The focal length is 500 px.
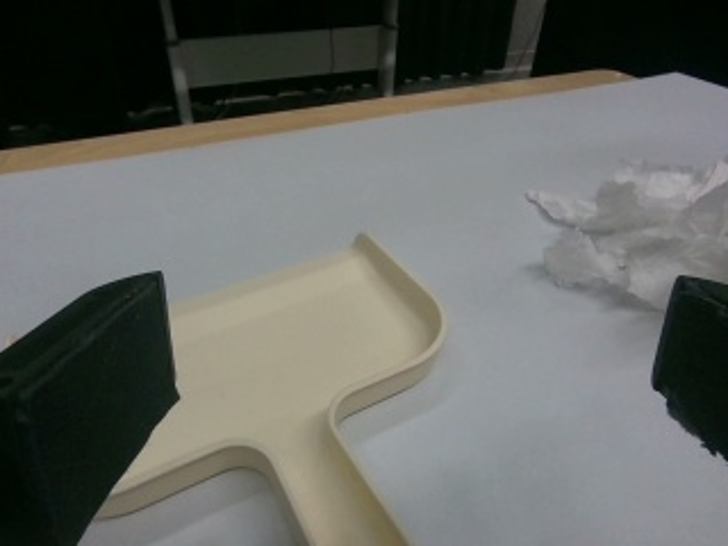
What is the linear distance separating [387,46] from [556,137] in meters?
1.521

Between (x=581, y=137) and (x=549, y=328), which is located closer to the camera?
(x=549, y=328)

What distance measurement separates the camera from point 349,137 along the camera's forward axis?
0.422 meters

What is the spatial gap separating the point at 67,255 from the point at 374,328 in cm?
18.0

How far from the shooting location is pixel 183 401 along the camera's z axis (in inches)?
7.96

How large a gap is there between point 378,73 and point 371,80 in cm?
5.5

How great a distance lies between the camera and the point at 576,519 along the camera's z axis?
6.67 inches

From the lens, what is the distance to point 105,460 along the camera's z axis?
6.9cm

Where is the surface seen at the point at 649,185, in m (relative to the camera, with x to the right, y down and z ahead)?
(0.160, -0.049, 0.275)

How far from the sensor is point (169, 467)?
0.166 metres

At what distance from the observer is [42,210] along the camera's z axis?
313mm

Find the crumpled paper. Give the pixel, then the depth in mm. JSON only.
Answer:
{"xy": [683, 228], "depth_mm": 252}

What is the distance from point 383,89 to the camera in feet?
6.196

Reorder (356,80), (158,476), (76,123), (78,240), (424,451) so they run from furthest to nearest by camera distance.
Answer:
(356,80) > (76,123) > (78,240) > (424,451) > (158,476)

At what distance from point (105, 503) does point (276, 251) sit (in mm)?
158

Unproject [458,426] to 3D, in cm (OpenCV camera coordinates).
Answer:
(3.8, 6.2, 19.8)

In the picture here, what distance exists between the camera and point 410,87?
7.894 feet

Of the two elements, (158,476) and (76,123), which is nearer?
(158,476)

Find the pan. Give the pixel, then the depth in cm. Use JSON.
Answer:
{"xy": [303, 342], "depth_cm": 23.1}
